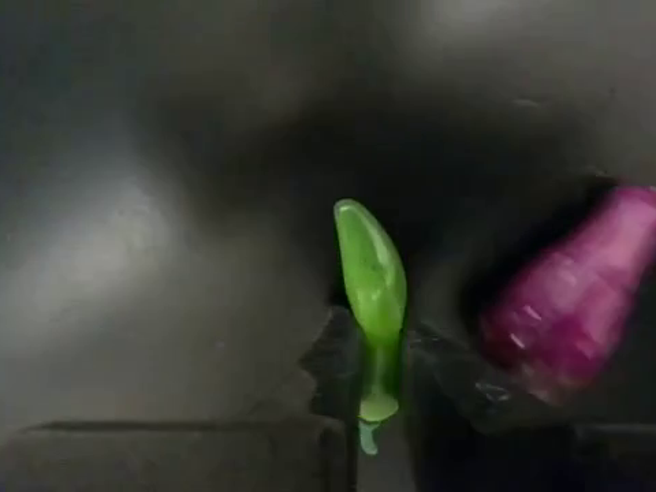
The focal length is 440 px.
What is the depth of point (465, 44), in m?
0.09
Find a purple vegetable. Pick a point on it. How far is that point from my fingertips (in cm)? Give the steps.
Where the fingertips would meet: pixel (378, 327), depth ≈ 11.0 cm
Purple vegetable: pixel (576, 295), depth ≈ 9.0 cm
Forward = object depth − fingertip depth = 9.0 − 11.0 = -2.0 cm
Right of the fingertips ≈ 3.9 cm
Down from the fingertips ≈ -1.0 cm
Total distance = √(forward² + right² + down²) = √((-2.0)² + 3.9² + (-1.0)²) = 4.5 cm
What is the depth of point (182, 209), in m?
0.11
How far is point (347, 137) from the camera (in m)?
0.10
